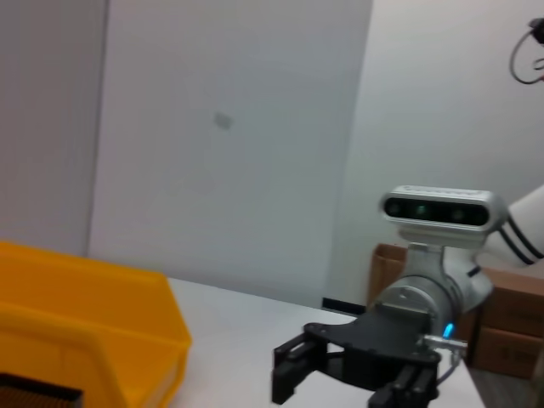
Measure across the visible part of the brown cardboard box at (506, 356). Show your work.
Real size ~ 20.4 cm
Endpoints: (503, 373), (511, 333)
Size in the image = sqrt((511 - 503)**2 + (373 - 333)**2) = 41 px
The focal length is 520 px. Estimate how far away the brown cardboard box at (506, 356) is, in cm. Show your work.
Distance from the camera = focal length * real size / size in the image = 520 * 20.4 / 41 = 258.7 cm
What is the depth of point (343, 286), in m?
2.665
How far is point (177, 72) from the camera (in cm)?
81.0
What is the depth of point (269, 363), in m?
0.598
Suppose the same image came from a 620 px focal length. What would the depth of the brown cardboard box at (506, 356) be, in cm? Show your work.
Distance from the camera = focal length * real size / size in the image = 620 * 20.4 / 41 = 308.5 cm
